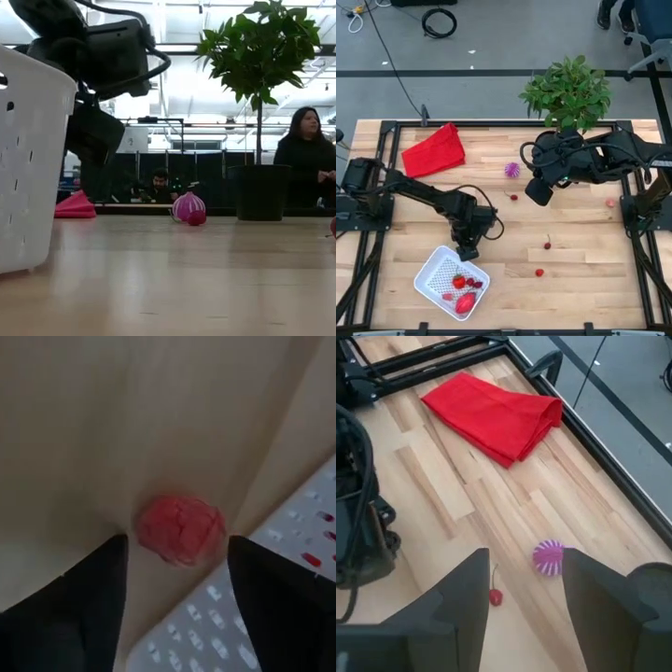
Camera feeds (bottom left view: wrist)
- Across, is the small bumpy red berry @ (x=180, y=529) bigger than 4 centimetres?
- no
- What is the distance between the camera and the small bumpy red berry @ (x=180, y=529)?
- ~10.1 centimetres
